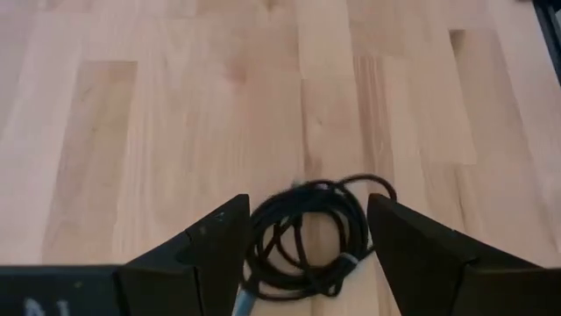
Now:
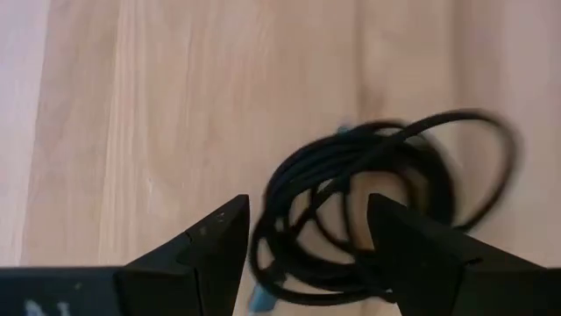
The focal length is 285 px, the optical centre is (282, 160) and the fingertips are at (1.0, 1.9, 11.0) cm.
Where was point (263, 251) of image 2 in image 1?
[245, 268]
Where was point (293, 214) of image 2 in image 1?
[265, 241]
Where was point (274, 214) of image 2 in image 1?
[251, 242]
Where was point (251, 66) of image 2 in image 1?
[231, 139]
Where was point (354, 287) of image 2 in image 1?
[307, 288]
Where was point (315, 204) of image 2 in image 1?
[278, 234]
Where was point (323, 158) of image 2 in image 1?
[284, 202]
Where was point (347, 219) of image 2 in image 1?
[299, 245]
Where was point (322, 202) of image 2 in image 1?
[282, 232]
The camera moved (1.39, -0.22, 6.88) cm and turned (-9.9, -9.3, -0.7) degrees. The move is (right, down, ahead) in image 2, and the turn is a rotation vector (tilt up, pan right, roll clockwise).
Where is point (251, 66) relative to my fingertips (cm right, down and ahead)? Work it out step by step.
Same point in image 1: (231, 139)
Lens distortion: small
Corrected for the turn = (231, 139) rotated by (9.9, 9.3, 0.7) degrees = (278, 89)
Shift in x = 278 − 251 = 27 px
Pixels from centre = 278 − 282 = -4 px
Depth = (focal length × move right − pixels from centre × move ahead) ÷ shift = (285 × 1.39 − (-4) × 6.88) ÷ 27 = (396.15 − (-27.52)) ÷ 27 = 423.67 ÷ 27 = 15.7 cm
Right of the camera = (x − centre x) × depth ÷ focal length = (251 − 282) × 15.7 ÷ 285 = -1.7 cm
Down from the camera = (y − centre y) × depth ÷ focal length = (66 − 160) × 15.7 ÷ 285 = -5.2 cm
From the fingertips = (right, down, depth) − fingertips = (-1.7, -5.2, 15.7) − (1.0, 1.9, 11.0) = (-2.7, -7.1, 4.7) cm
Between the fingers? no
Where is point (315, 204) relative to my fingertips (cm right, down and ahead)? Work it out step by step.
Same point in image 1: (278, 234)
Lens distortion: small, but the shift is too small to rely on once the turn is undone
Depth ≈ 13.5 cm
Right of the camera = (x − centre x) × depth ÷ focal length = (315 − 282) × 13.5 ÷ 285 = 1.6 cm
Down from the camera = (y − centre y) × depth ÷ focal length = (204 − 160) × 13.5 ÷ 285 = 2.1 cm
From the fingertips = (right, down, depth) − fingertips = (1.6, 2.1, 13.5) − (1.0, 1.9, 11.0) = (0.6, 0.2, 2.5) cm
Between the fingers? no
